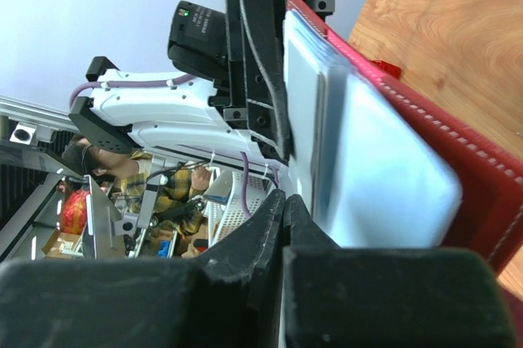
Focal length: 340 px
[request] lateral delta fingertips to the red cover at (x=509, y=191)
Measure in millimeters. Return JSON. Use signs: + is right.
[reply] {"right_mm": 48}
